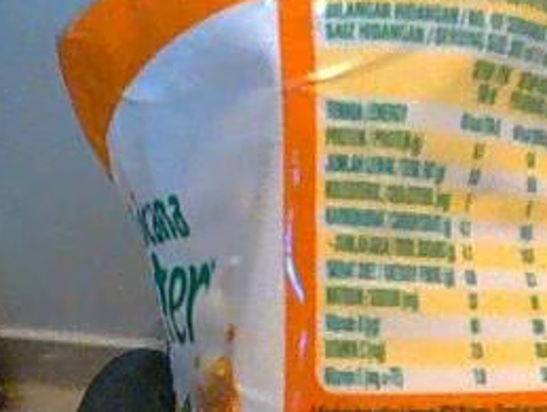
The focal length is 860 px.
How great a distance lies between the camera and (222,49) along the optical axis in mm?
65

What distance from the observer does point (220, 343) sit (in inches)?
2.52

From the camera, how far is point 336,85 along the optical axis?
63 mm

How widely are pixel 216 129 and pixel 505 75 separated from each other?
2.2 cm

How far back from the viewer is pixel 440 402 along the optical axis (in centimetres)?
6.0

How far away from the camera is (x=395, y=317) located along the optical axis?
61 mm

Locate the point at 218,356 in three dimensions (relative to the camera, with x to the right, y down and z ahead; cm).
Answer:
(-0.4, 1.1, 6.4)

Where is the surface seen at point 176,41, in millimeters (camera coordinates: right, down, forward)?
(-7, -12, 67)

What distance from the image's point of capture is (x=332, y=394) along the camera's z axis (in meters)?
0.06

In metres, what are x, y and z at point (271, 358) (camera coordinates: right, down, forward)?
(0.000, 0.011, 0.062)

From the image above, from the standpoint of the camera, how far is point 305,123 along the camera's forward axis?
2.47 inches

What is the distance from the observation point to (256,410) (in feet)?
0.20

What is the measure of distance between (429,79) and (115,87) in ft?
0.08

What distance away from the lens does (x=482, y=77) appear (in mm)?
64
